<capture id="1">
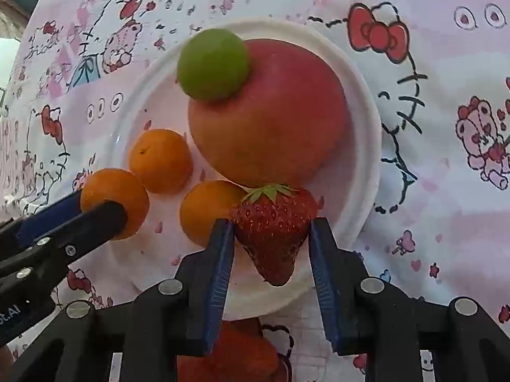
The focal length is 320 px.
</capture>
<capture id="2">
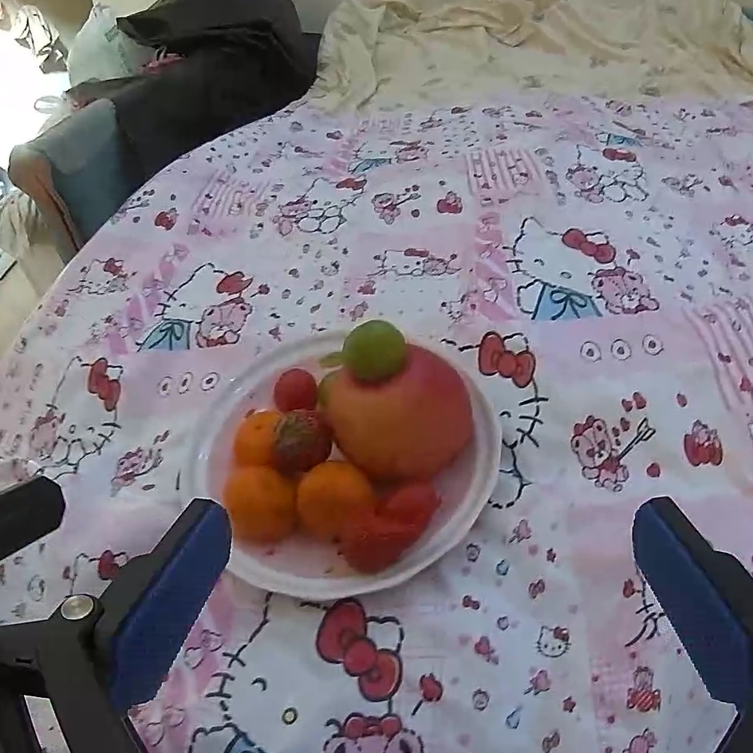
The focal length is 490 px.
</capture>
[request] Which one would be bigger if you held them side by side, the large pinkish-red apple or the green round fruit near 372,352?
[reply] large pinkish-red apple
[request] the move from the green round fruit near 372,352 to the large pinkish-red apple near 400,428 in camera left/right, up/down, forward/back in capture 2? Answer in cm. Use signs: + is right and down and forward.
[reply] (1.4, 3.9, 0.2)
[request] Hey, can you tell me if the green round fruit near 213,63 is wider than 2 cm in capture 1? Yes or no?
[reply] Yes.
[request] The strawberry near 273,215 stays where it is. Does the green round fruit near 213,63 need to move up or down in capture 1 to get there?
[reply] down
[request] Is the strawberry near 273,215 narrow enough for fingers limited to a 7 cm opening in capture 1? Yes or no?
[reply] Yes.
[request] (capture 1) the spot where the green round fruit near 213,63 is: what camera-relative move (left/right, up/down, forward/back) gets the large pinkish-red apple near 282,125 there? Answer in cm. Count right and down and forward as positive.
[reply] (-2.8, -2.5, -1.2)
